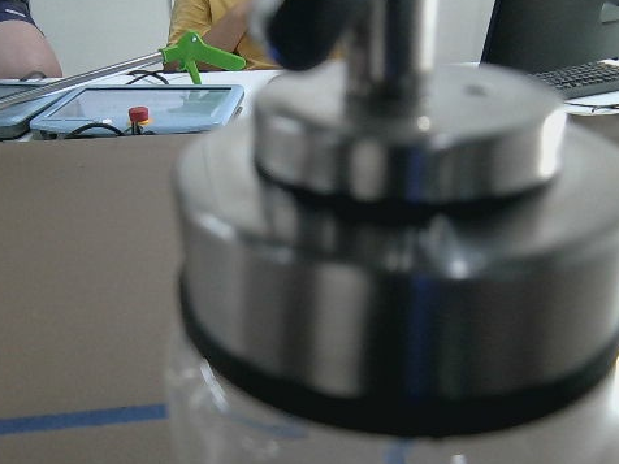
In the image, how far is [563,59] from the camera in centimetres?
74.6

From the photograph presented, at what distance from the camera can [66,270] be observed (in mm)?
406

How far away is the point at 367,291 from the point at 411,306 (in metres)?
0.019

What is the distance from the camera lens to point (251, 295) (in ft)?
0.873

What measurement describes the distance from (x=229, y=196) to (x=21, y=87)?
0.947 metres

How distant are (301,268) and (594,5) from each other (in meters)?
0.659

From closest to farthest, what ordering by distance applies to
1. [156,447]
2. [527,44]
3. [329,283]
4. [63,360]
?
[329,283] → [156,447] → [63,360] → [527,44]

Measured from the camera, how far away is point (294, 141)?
0.962ft

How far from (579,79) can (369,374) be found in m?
1.066

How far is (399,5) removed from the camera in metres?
0.255

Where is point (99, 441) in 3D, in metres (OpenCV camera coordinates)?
(-0.096, 0.096, 0.275)

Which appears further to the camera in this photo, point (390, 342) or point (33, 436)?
point (33, 436)

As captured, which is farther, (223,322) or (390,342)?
(223,322)

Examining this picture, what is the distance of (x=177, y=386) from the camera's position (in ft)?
1.003

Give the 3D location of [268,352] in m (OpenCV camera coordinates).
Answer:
(-0.018, 0.054, 0.267)

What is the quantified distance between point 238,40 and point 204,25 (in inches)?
8.33

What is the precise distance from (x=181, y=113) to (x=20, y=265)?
0.573 metres

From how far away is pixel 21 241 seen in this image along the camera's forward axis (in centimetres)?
44.3

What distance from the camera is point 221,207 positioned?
301mm

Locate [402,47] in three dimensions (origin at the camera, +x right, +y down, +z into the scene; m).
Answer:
(0.042, -0.084, 0.273)

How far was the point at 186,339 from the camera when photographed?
322mm

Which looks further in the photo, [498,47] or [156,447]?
[498,47]

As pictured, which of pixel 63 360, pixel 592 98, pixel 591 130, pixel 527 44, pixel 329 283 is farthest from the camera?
pixel 592 98
